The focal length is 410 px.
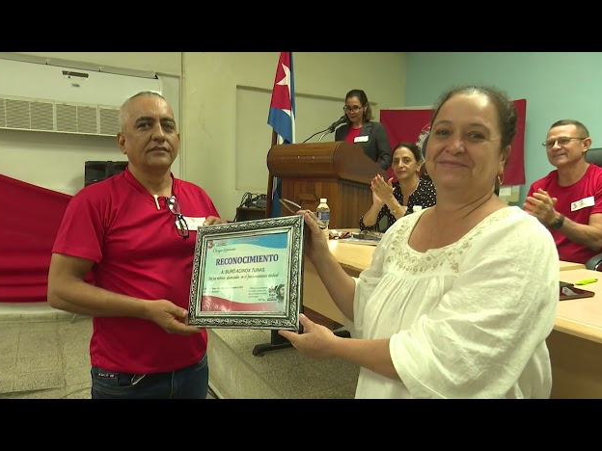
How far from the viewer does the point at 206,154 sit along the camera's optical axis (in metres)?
4.51

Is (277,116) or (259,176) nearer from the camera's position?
(277,116)

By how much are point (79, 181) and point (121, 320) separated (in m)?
3.33

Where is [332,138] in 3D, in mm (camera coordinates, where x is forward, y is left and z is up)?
(5265, -400, 1114)

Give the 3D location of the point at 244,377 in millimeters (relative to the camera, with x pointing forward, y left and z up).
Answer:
(2334, 320, -861)

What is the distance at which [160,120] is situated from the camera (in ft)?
4.19

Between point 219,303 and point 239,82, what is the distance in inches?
156

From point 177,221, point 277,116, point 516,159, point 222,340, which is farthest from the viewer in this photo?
point 516,159

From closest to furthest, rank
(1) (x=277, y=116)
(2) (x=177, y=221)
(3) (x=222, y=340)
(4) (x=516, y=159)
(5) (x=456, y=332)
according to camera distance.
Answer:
(5) (x=456, y=332) < (2) (x=177, y=221) < (3) (x=222, y=340) < (1) (x=277, y=116) < (4) (x=516, y=159)

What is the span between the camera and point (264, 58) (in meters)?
4.73

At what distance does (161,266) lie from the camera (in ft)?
4.08

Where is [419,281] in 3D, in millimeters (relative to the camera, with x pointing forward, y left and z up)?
(886, -253, -121)

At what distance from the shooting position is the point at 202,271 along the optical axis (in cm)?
121

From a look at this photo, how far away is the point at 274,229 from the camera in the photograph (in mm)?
1107

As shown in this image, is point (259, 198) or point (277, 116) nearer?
point (277, 116)

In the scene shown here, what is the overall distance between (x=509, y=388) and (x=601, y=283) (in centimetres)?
95

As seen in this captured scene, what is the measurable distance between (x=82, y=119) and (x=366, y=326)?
382 centimetres

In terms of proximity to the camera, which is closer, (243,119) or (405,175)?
(405,175)

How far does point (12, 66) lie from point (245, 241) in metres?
3.71

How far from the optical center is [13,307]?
11.9 ft

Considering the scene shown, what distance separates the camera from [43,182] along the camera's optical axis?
12.7 feet

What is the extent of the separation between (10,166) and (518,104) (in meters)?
4.88

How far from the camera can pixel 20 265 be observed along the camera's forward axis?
3602 millimetres
